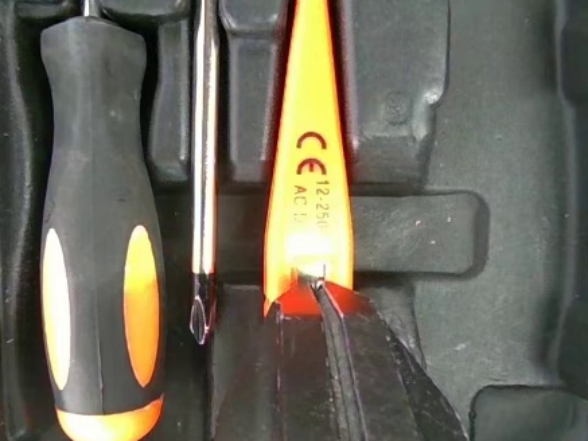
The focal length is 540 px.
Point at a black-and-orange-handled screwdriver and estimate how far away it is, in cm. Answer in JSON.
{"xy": [104, 301], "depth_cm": 9.7}
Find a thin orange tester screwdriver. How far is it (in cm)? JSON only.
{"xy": [310, 234], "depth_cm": 9.9}
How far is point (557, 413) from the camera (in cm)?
12.1
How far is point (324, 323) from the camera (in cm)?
8.2
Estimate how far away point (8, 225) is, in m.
0.100
